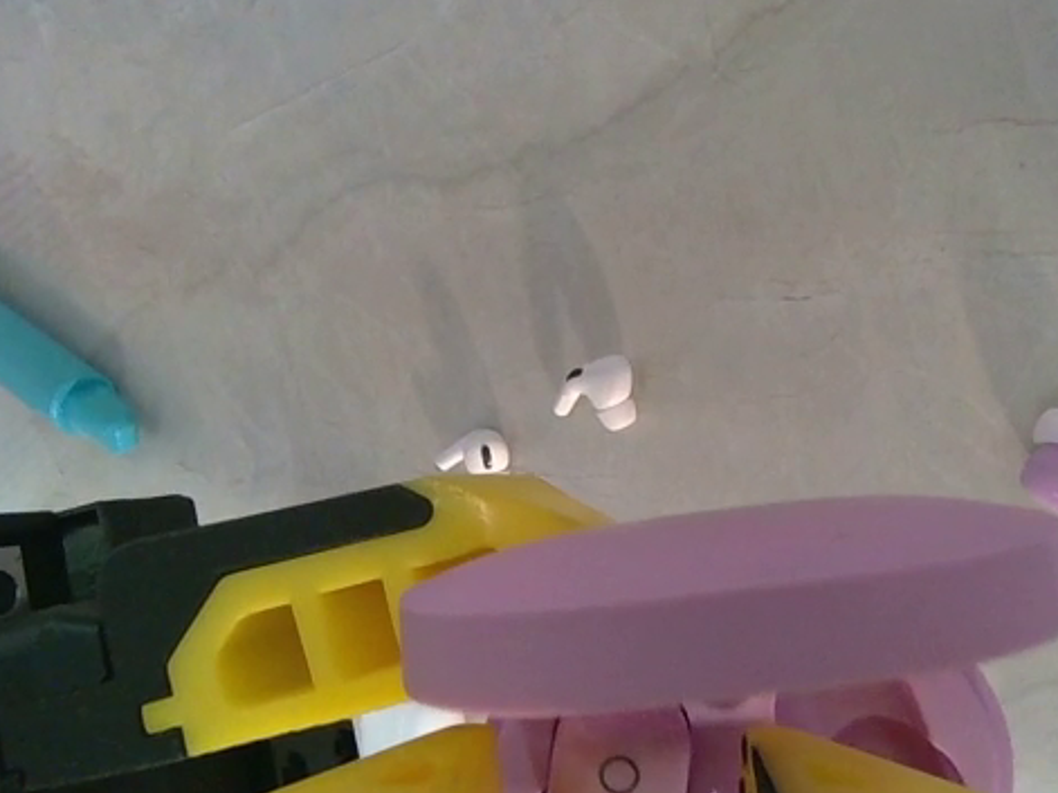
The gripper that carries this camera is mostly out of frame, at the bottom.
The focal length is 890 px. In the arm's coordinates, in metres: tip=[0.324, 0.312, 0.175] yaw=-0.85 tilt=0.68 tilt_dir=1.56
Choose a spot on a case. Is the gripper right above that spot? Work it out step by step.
Case: pixel (908, 728)
Spot straight below the gripper: (619, 771)
Offset right in the picture: about 0.025 m
Offset up in the picture: about 0.003 m
Picture right, in the arm's axes = (cos(yaw), sin(yaw)) = (cos(-0.85), sin(-0.85)) = (0.660, -0.751)
Picture up, in the arm's axes = (-sin(yaw), cos(yaw)) = (0.751, 0.660)
Move = offset right * picture right + offset up * picture up = 0.025 * (0.660, -0.751) + 0.003 * (0.751, 0.660) = (0.019, -0.017) m
Target = tip + move = (0.324, 0.312) + (0.019, -0.017) = (0.343, 0.295) m
Length of the move = sqrt(0.019^2 + (-0.017)^2) = 0.025 m
Lined up (within 0.02 m)? 0.025 >= 0.02, so no
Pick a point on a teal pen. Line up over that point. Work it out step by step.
Teal pen: pixel (21, 365)
Spot straight below the gripper: (619, 771)
Offset right in the picture: about -0.420 m
Offset up in the picture: about 0.066 m
Picture right, in the arm's axes = (cos(yaw), sin(yaw)) = (cos(-0.85), sin(-0.85)) = (0.660, -0.751)
Picture up, in the arm's axes = (-sin(yaw), cos(yaw)) = (0.751, 0.660)
Move = offset right * picture right + offset up * picture up = -0.420 * (0.660, -0.751) + 0.066 * (0.751, 0.660) = (-0.228, 0.359) m
Target = tip + move = (0.324, 0.312) + (-0.228, 0.359) = (0.096, 0.671) m
Length of the move = sqrt((-0.228)^2 + 0.359^2) = 0.425 m
Lined up to begin with (within 0.02 m)? 0.425 >= 0.02, so no
